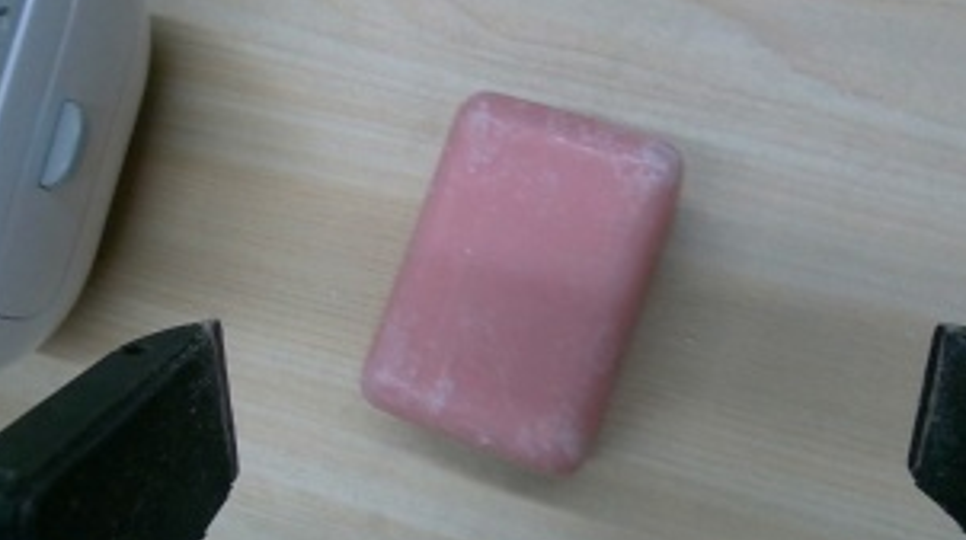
Based on the photo, the length of the pink soap bar is estimated at 7.2 cm.
Side to side, the width of the pink soap bar is about 5.1 cm.
The range from the camera to the table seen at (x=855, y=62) is 16.8 cm.
